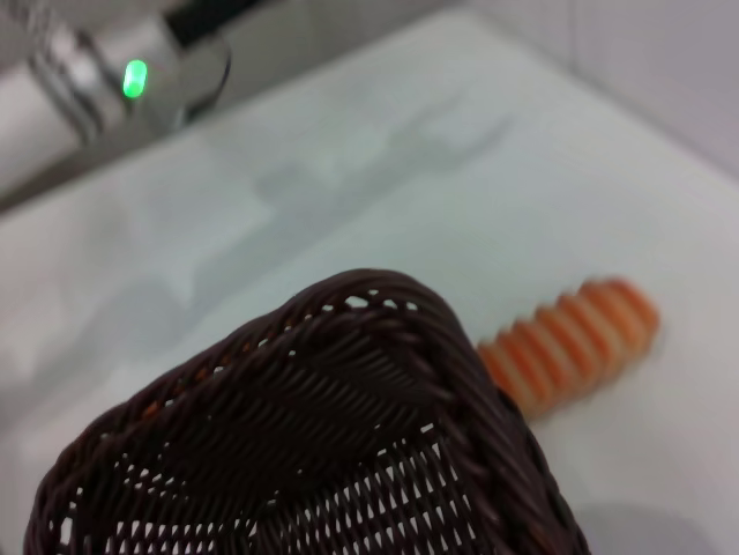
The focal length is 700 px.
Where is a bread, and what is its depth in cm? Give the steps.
Location: (568, 333)
Opposite edges: (552, 303), (598, 387)
Size in pixels = √((598 - 552)² + (387 - 303)²) = 96 px
Physical size ≈ 6.0 cm
Depth = focal length × physical size / size in pixels = 700 × 6.0 / 96 = 43.8 cm
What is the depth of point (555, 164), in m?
0.609
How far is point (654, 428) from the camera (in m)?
0.434
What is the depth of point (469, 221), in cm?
58.8
